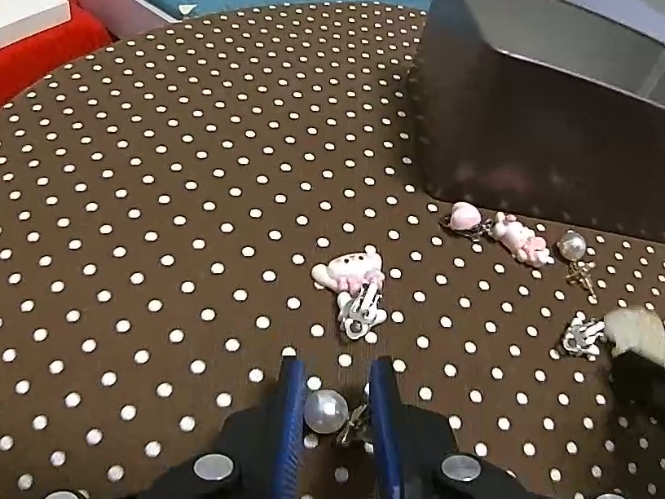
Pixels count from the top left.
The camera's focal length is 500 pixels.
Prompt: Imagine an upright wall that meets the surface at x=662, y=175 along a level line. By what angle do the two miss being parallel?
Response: ~1°

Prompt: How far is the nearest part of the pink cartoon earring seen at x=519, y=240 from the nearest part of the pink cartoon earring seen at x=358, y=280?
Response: ~3cm

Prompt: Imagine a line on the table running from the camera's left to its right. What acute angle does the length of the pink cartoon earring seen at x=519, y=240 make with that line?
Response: ~18°

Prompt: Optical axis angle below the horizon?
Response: ~49°

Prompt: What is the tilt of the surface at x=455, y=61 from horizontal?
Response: ~88°

